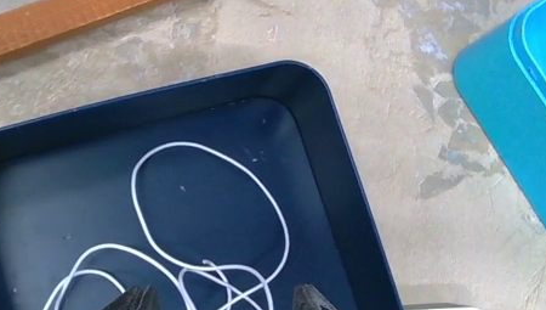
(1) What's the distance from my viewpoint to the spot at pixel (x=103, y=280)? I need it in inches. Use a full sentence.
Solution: The spot at pixel (x=103, y=280) lies at roughly 10.3 inches from the camera.
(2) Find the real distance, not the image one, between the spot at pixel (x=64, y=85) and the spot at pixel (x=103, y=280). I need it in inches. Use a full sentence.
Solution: distance from the spot at pixel (x=64, y=85) to the spot at pixel (x=103, y=280) is roughly 4.2 inches
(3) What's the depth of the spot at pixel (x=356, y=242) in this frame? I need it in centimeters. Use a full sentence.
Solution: The distance from the camera to the spot at pixel (x=356, y=242) is 27.0 centimeters.
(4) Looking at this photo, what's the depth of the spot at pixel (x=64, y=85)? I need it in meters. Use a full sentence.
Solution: The spot at pixel (x=64, y=85) lies at roughly 0.279 meters from the camera.
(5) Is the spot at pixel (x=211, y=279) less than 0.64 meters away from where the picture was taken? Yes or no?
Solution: Yes
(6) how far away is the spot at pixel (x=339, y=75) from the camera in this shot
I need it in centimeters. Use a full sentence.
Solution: Along the camera's viewing axis, the spot at pixel (x=339, y=75) is 32.5 centimeters out.
